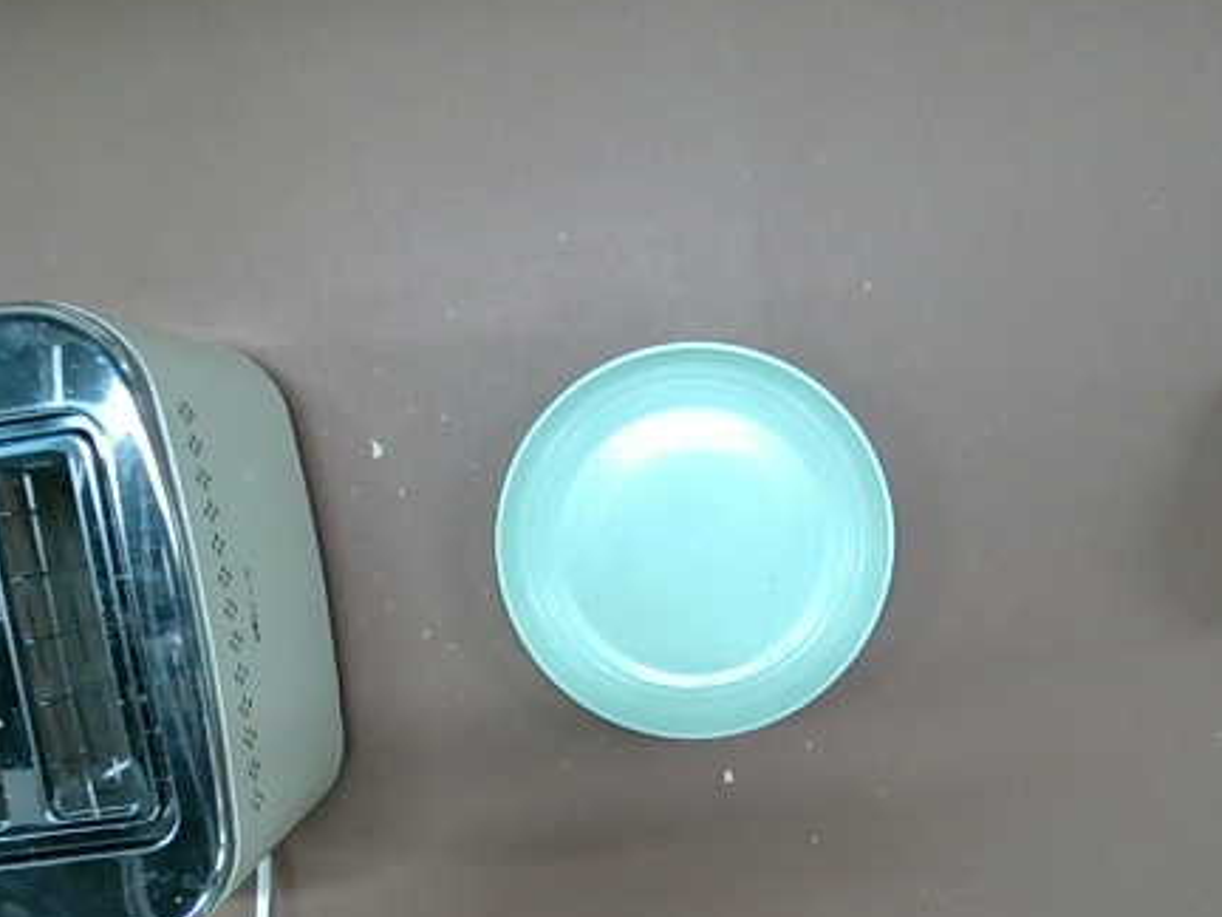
(1) How much distance separates the camera from the mint-green plate? Use centimetres. Reply in plain English.
Solution: 56.7 cm from the camera.
(2) Quick one: is the mint-green plate under 10 cm wide? Return a boolean.
Solution: false
(3) Where along the depth axis is the toaster, counting from the camera? Use centimetres. Reply in plain English.
Solution: Its depth is about 42.9 cm.
